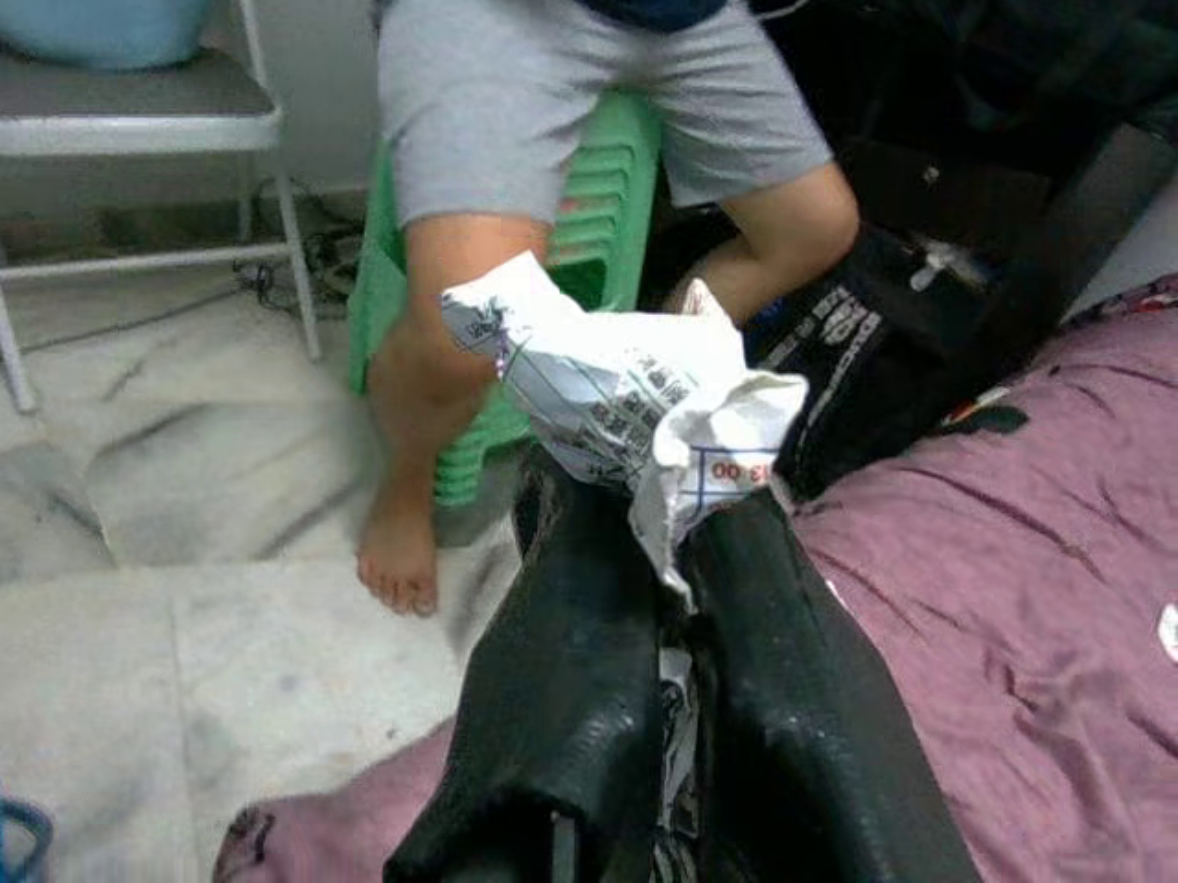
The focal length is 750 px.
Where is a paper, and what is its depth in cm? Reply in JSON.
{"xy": [645, 403], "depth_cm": 6.9}
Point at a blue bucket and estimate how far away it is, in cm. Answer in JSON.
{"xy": [107, 35], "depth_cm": 96.8}
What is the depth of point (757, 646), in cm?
6.1
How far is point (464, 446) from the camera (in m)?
0.953
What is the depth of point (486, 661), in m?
0.064
